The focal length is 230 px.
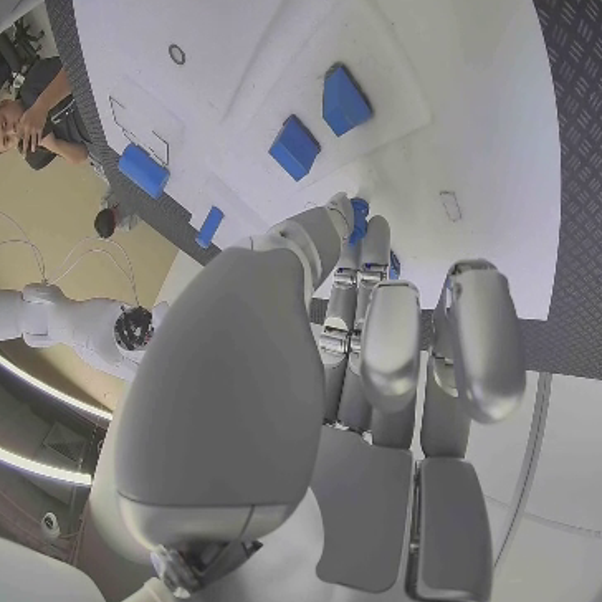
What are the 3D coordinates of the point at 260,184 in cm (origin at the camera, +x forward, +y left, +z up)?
(17.2, 3.3, 7.7)

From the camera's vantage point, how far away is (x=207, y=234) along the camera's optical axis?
214 mm

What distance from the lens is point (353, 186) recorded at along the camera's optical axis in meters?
0.133

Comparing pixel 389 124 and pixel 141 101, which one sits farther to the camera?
pixel 141 101

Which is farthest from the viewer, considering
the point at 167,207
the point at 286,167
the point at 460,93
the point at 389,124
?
the point at 167,207

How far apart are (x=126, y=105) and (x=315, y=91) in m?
0.163

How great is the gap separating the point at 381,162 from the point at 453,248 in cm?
7.2

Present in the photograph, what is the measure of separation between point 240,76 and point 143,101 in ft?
0.351

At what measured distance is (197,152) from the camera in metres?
0.171

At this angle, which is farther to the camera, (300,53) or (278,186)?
(278,186)

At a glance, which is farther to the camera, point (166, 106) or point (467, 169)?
point (166, 106)

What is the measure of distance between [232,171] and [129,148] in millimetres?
152

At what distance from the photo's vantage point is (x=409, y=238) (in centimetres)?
14.7

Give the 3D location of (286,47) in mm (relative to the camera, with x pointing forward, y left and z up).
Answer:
(74, 6, 90)

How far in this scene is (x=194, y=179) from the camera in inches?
8.47

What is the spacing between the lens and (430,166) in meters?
0.095

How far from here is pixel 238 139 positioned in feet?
0.450

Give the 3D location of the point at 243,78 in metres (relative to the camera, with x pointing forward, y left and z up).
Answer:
(0.093, 0.030, 0.094)

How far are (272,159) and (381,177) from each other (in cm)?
7.3

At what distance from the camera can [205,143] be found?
0.154 meters

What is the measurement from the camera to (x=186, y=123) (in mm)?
141

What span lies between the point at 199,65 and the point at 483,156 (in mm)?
152

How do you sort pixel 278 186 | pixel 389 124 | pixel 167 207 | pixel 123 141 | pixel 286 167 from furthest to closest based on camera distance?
pixel 167 207, pixel 123 141, pixel 278 186, pixel 286 167, pixel 389 124
